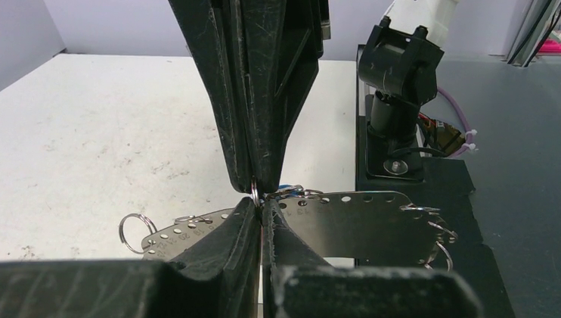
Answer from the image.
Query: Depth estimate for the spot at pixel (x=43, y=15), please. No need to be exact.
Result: 76 centimetres
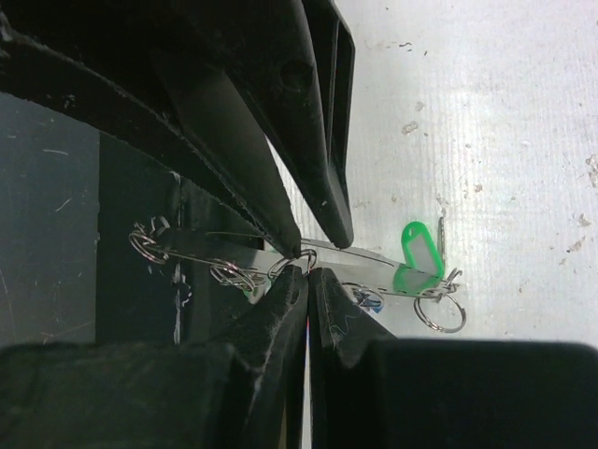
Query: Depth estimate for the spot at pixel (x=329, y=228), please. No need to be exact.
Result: 15 centimetres
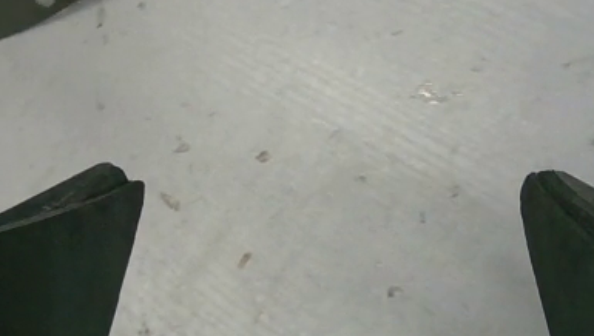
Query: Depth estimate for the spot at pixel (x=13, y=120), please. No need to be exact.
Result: 32 centimetres
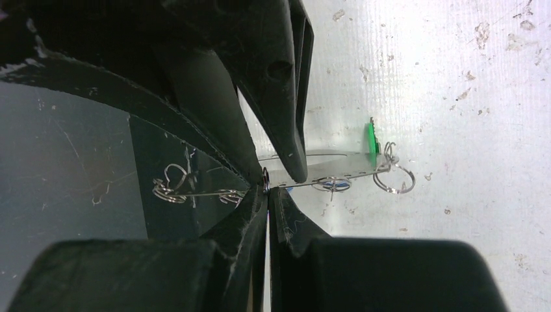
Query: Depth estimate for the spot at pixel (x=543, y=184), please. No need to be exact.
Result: 24 centimetres
